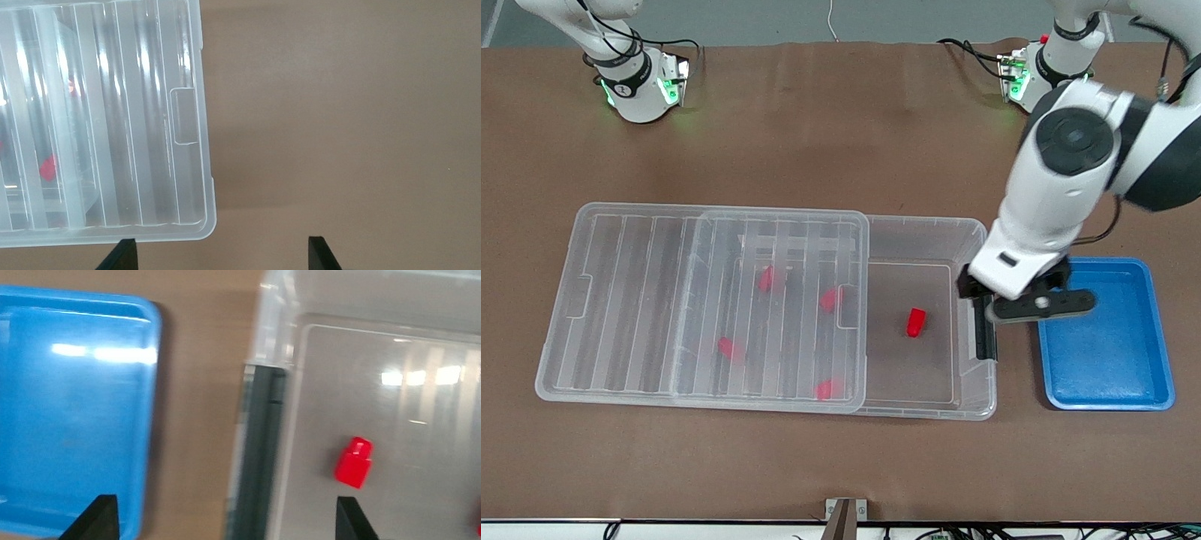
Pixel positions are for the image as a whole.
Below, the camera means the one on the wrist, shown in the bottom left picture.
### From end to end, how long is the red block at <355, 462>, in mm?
58 mm

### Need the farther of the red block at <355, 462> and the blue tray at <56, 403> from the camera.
the blue tray

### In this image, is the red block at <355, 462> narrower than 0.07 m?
yes

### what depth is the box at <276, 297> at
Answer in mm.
319 mm

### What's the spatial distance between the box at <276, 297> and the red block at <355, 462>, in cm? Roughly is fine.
23 cm

